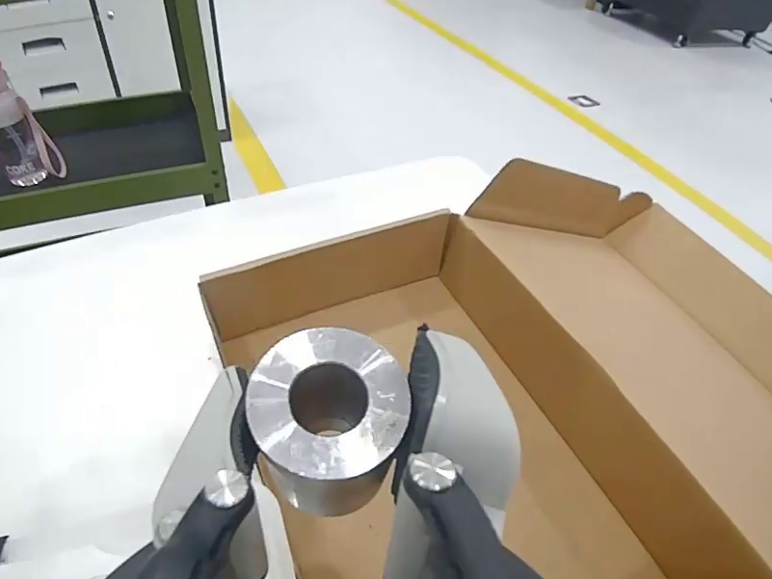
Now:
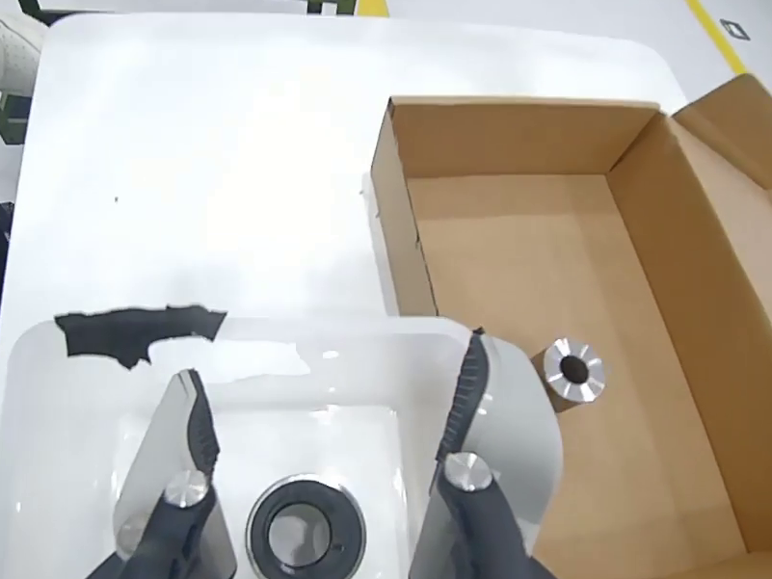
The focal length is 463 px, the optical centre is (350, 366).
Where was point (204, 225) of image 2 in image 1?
[64, 430]
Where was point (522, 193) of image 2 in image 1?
[364, 314]
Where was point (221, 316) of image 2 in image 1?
[4, 537]
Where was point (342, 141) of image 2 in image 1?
[190, 316]
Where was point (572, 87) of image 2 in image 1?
[397, 209]
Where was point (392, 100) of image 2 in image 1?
[200, 280]
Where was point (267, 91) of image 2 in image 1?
[119, 292]
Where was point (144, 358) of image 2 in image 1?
out of view
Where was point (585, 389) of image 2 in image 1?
hidden
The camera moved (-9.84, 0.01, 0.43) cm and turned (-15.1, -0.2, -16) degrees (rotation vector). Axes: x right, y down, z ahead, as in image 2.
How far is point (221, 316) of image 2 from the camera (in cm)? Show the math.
Match in image 1: (4, 537)
Lens distortion: too large to triangulate
Depth ≈ 19.1 cm
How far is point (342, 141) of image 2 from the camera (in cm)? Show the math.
Match in image 1: (190, 316)
Lens distortion: small
Corrected for the turn = (190, 316) rotated by (15.1, 0.2, 16) degrees = (219, 141)
Parallax in x = 219 - 342 = -123 px
Pixels from centre = 219 - 350 = -131 px
Depth = (focal length · move right - pixels from centre · move ahead) / parallax = (463 · (-9.84) - (-131) · 0.43) / (-123) = (-4555.92 - (-56.33)) / (-123) = -4499.59 / (-123) = 36.6 cm
